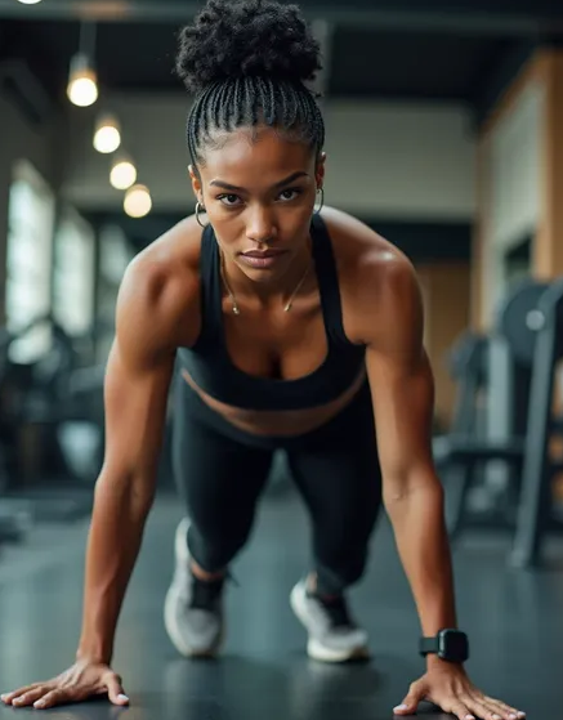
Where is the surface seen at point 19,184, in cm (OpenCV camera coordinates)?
(-207, -139, 856)

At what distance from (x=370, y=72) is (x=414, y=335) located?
7.72 metres

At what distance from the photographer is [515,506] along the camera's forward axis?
16.0 ft

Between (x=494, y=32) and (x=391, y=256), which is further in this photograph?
(x=494, y=32)

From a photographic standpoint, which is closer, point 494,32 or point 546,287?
point 546,287

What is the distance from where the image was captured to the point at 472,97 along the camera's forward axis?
9505mm

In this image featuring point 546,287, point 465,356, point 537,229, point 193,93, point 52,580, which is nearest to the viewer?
point 193,93

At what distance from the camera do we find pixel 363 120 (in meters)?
9.63

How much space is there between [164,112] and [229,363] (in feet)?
26.7

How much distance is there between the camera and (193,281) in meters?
1.63

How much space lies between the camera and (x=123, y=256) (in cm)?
1279

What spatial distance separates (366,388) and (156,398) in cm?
43

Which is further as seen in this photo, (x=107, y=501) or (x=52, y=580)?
(x=52, y=580)

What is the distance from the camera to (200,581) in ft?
6.99

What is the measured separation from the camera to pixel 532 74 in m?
7.79

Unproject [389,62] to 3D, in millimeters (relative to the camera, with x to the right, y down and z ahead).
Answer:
(868, -2386, 8652)

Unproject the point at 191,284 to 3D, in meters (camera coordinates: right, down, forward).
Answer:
(-0.14, -0.11, 1.62)

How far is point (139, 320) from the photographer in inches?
62.0

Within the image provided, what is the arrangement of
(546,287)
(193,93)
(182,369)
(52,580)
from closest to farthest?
(193,93), (182,369), (52,580), (546,287)

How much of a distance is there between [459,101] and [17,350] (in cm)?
446

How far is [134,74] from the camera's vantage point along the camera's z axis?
29.7 ft

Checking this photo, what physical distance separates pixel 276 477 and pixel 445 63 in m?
3.71

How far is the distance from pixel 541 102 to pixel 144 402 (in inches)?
254
